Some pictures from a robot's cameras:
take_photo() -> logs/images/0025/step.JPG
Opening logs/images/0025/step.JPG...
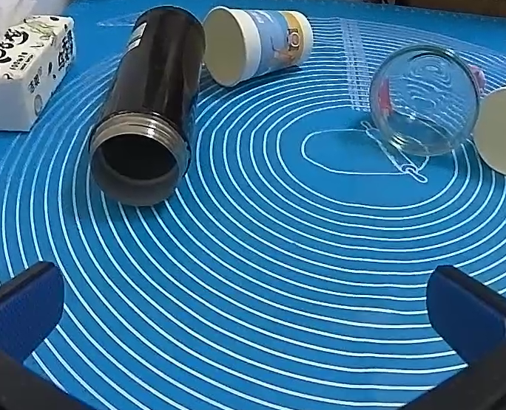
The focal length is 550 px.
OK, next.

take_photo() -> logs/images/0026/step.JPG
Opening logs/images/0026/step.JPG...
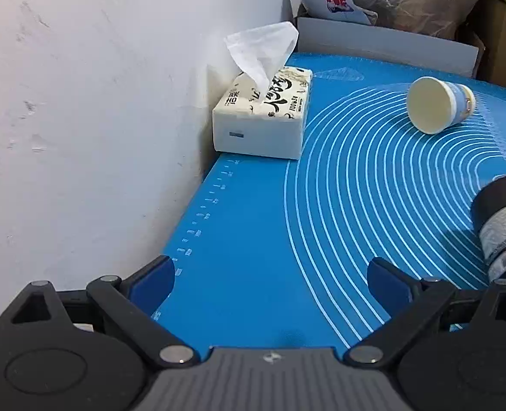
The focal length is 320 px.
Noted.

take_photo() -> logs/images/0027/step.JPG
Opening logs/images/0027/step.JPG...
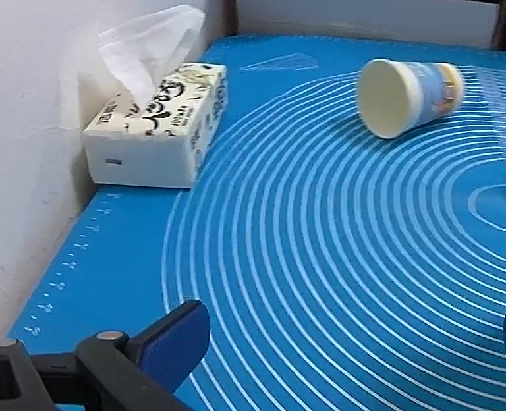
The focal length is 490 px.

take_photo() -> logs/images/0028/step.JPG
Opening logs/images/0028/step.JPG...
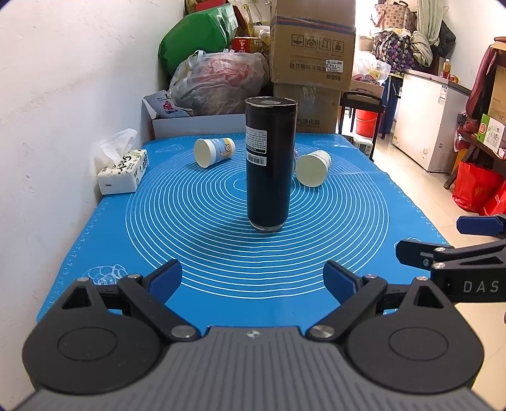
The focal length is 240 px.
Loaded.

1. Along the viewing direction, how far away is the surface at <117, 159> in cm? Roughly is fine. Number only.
45
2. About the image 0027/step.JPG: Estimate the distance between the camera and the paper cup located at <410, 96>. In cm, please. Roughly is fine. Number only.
38
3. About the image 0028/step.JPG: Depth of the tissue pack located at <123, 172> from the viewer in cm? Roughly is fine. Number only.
43
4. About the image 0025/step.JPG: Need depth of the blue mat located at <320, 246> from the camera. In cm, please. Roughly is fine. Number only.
33
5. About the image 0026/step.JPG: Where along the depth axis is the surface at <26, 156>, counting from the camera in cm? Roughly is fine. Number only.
13
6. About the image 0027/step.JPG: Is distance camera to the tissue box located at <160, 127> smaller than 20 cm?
no
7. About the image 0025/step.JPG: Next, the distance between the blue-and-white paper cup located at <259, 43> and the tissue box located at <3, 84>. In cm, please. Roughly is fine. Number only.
21
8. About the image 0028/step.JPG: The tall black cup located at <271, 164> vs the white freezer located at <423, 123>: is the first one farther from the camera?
no
